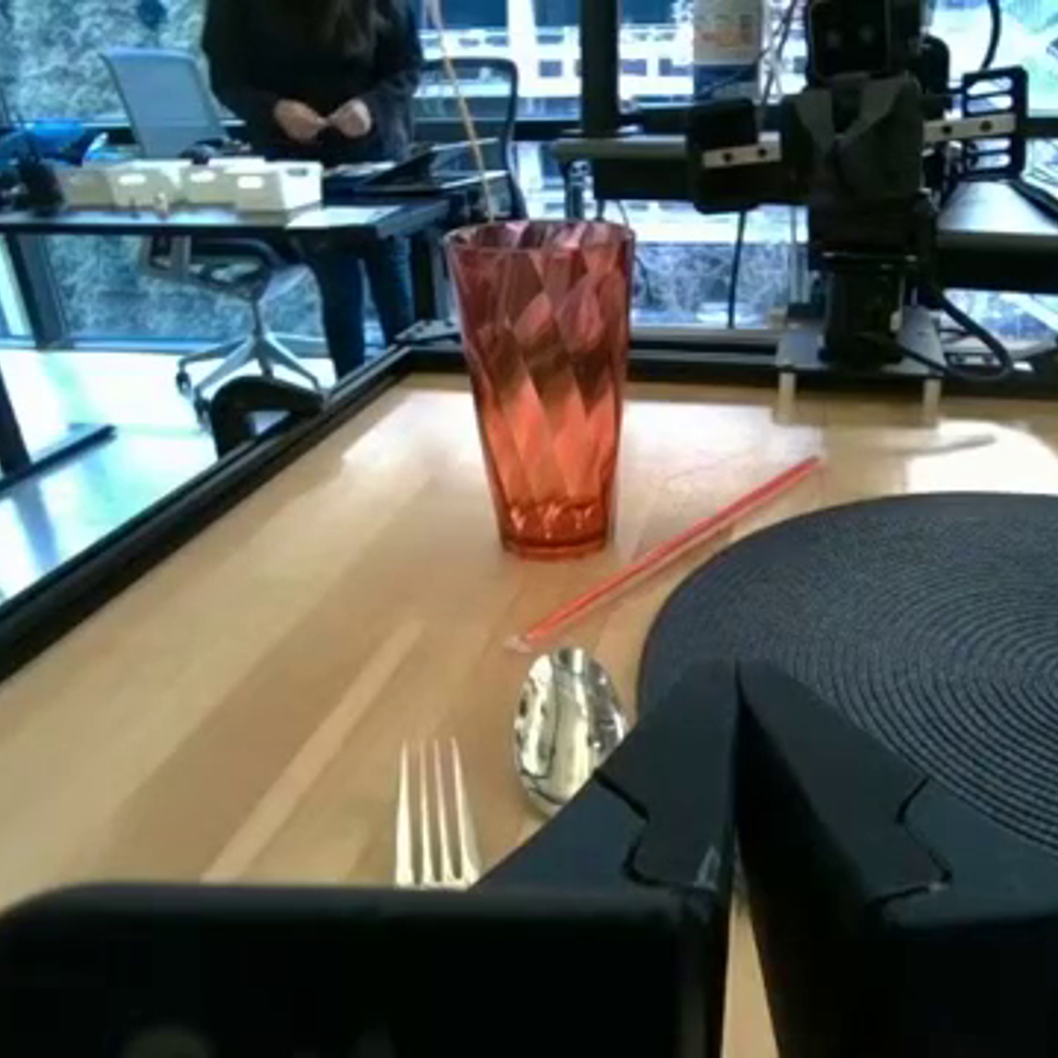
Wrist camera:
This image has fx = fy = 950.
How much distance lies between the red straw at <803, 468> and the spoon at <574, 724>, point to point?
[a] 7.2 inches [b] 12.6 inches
b
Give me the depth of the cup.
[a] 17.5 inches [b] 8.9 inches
a
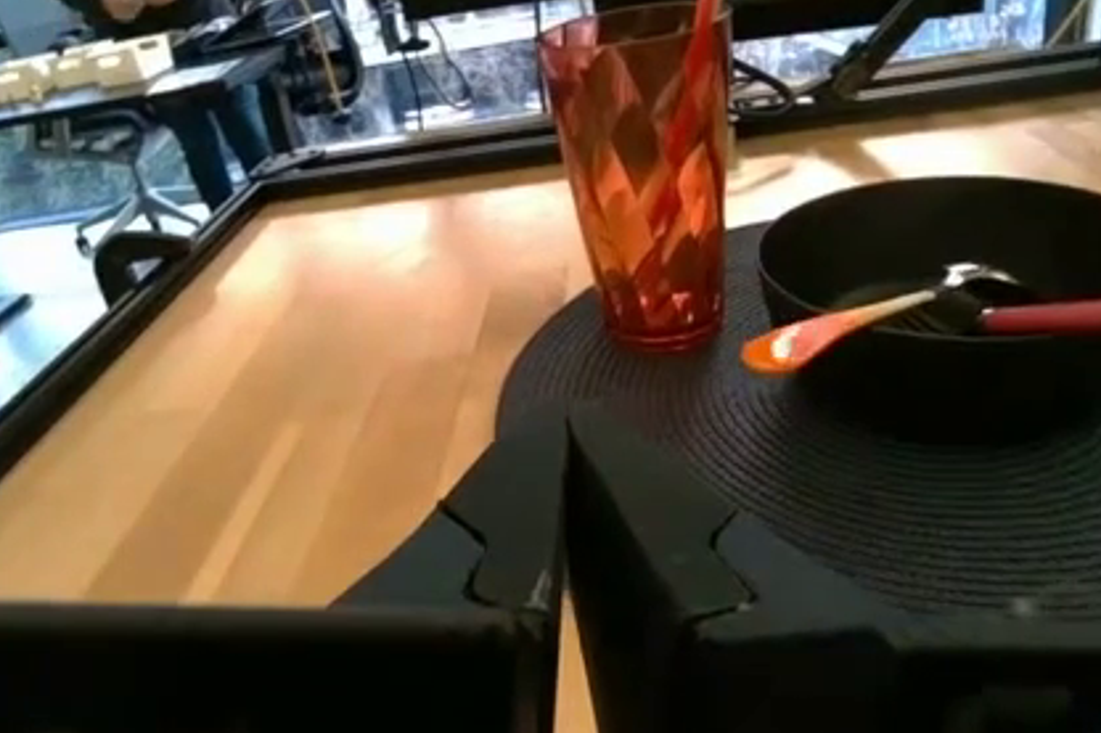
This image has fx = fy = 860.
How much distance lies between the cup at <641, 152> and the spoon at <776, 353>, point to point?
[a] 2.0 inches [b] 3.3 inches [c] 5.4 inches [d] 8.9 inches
c
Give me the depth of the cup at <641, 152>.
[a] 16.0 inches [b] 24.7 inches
a
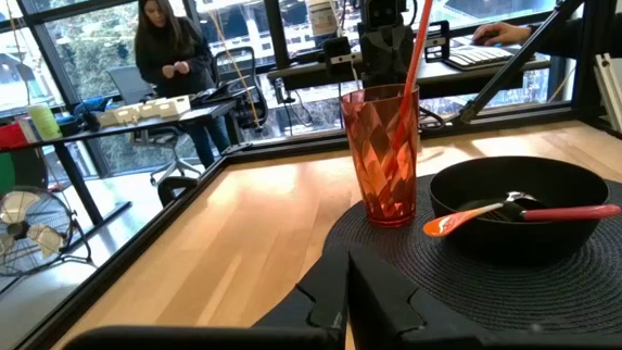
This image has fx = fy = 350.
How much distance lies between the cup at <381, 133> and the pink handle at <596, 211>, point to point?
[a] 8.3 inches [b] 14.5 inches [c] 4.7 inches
a
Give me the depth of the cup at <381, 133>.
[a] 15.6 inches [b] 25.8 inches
a
